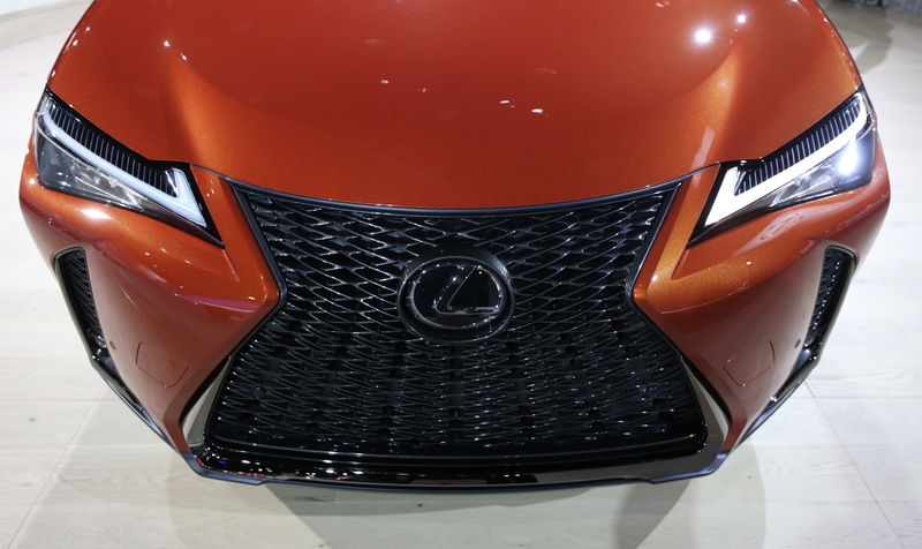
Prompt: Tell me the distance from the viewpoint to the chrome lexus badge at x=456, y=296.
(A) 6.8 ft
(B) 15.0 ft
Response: (A) 6.8 ft

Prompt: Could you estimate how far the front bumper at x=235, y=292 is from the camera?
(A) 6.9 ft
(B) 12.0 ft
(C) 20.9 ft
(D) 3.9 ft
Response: (A) 6.9 ft

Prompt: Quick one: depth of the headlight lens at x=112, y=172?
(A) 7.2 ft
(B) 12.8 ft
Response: (A) 7.2 ft

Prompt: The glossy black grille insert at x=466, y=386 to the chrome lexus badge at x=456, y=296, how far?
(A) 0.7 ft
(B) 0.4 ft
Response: (A) 0.7 ft

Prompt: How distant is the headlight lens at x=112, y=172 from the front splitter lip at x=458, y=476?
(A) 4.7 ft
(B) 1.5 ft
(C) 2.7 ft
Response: (C) 2.7 ft

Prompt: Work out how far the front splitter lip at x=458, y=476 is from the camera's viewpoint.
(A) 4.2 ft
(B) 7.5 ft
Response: (B) 7.5 ft

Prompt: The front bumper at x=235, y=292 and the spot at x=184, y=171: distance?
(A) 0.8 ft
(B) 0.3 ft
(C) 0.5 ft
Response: (A) 0.8 ft

